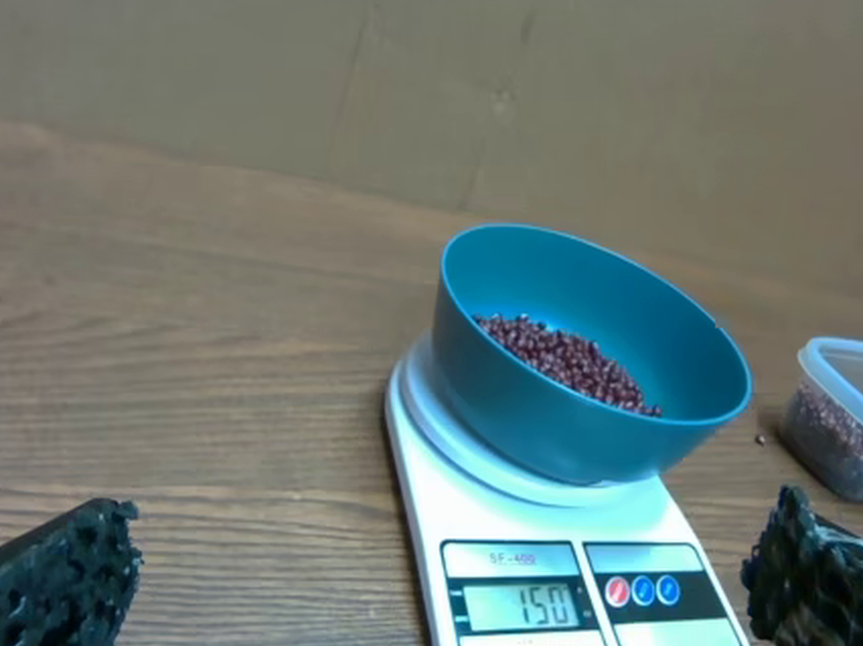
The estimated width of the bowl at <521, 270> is 134mm.
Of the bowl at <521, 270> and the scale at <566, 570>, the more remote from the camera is the bowl.
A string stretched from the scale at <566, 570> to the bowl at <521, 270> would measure 179mm.
